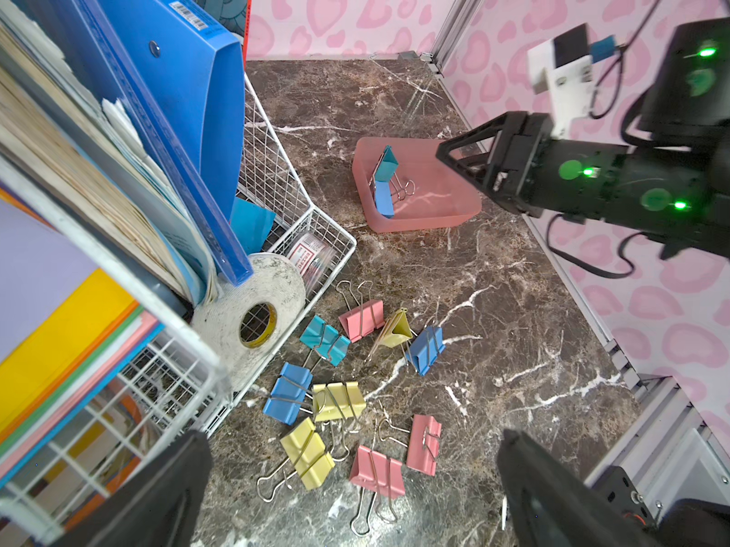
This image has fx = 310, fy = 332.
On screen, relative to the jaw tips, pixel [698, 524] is lower.
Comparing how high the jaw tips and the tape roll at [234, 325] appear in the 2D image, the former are lower.
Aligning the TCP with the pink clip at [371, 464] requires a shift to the right.
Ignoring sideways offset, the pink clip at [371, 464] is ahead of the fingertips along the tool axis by 13.1 centimetres.
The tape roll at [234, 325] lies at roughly 25.7 centimetres from the camera.
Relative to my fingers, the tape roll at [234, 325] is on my left.
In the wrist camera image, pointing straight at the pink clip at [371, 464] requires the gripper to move down.
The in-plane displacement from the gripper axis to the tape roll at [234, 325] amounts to 10.0 centimetres to the left and 6.6 centimetres down.
